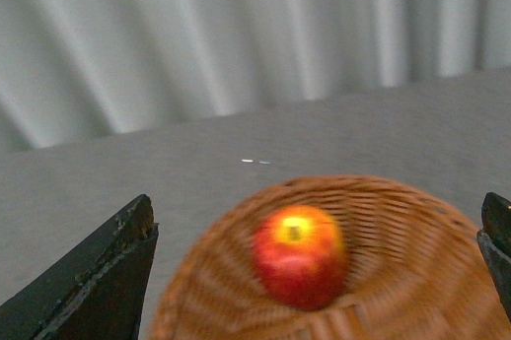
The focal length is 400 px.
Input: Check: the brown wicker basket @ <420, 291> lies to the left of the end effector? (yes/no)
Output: no
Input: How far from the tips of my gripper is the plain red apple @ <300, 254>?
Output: approx 18.1 centimeters
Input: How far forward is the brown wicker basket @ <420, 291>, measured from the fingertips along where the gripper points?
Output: Around 10.9 centimeters forward.
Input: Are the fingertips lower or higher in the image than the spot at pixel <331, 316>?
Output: In the image, the fingertips appear higher than the spot at pixel <331, 316>.
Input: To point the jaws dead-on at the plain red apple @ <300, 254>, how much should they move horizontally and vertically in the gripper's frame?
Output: It's 0.8 centimeters right and 14.6 centimeters down.
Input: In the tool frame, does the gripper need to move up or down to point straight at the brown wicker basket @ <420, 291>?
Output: The gripper should go down.
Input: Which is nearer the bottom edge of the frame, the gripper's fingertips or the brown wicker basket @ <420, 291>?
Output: The brown wicker basket @ <420, 291> is closer to the bottom edge than the gripper's fingertips.
